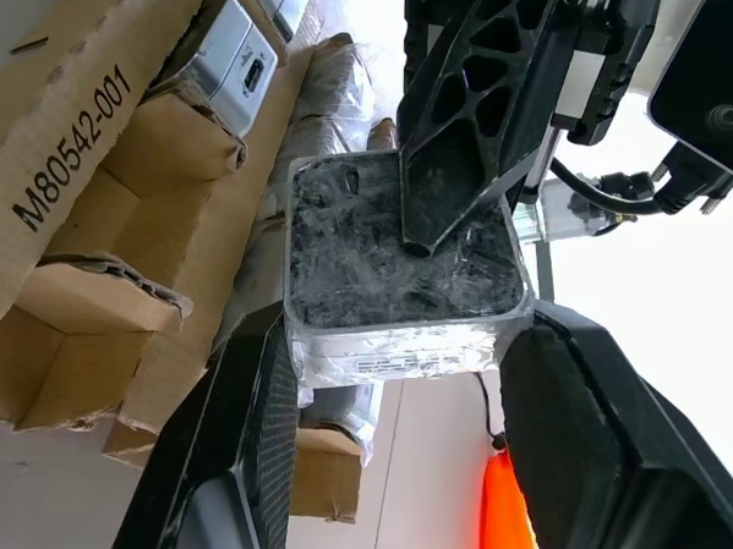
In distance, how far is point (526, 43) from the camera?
86 millimetres

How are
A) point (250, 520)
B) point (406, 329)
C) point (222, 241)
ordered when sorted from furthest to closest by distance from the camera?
point (222, 241)
point (406, 329)
point (250, 520)

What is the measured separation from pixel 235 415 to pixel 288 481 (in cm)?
2.7

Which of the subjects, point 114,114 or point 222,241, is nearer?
point 114,114

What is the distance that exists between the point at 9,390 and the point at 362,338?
78 mm

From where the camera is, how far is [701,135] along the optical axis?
0.120m

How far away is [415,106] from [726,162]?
0.083 meters

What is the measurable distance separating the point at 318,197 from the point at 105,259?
4.3 cm

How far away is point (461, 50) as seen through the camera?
87 mm

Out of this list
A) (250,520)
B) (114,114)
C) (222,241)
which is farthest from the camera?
(222,241)

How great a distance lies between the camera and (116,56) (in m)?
0.111

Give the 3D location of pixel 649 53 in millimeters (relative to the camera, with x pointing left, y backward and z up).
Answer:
(-73, -126, 57)

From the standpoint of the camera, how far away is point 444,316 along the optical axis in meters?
0.085

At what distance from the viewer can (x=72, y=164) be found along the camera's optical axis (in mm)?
97

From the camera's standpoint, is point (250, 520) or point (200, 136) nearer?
point (250, 520)

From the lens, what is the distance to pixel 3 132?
8.7cm

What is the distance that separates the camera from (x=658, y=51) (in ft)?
0.410

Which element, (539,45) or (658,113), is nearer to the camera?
(539,45)

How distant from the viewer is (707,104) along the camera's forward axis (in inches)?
4.59

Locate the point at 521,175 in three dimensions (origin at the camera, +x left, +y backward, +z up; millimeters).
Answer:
(-28, -88, 18)

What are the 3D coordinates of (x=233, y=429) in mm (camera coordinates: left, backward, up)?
(17, -62, -20)

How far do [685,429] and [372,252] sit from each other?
5.6cm

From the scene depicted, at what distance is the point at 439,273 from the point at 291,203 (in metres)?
0.035
